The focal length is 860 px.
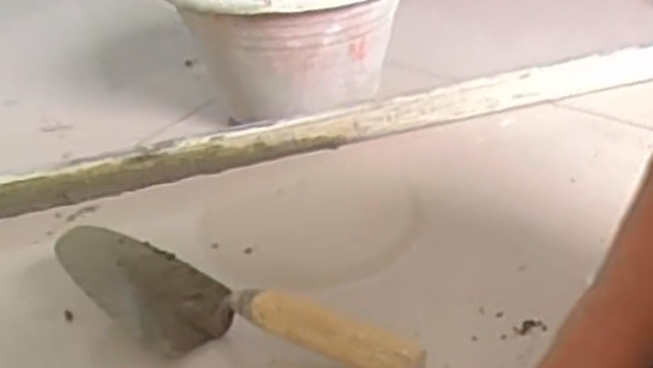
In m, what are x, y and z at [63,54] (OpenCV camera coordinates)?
(-0.378, -0.186, 1.254)

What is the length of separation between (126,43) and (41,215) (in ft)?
1.66

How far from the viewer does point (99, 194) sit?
77.9 centimetres

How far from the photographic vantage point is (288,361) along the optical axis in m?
0.61

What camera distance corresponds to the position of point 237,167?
31.69 inches

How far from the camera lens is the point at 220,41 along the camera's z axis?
0.78 meters

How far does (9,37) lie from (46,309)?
0.70m

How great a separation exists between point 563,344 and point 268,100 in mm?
478

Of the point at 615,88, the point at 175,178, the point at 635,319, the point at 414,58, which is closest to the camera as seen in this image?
the point at 635,319

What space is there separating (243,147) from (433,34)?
42.5 centimetres

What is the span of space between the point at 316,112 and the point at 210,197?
0.419 feet

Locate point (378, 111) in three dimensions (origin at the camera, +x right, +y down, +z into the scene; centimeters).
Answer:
(5.1, -7.0, 83.2)

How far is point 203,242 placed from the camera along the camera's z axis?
2.669ft

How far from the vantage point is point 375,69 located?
835 mm

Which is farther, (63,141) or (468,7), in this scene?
(468,7)

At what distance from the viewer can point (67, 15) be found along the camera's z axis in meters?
1.22

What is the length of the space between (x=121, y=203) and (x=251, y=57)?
176mm

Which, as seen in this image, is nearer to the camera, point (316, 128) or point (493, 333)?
point (493, 333)

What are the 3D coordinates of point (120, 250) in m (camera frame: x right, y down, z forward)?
(-0.154, 0.050, 0.654)

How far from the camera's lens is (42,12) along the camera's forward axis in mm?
1223

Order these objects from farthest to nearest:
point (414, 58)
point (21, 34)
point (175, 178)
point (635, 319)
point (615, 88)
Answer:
1. point (21, 34)
2. point (414, 58)
3. point (615, 88)
4. point (175, 178)
5. point (635, 319)

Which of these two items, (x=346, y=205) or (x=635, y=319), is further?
(x=346, y=205)

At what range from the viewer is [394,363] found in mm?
557
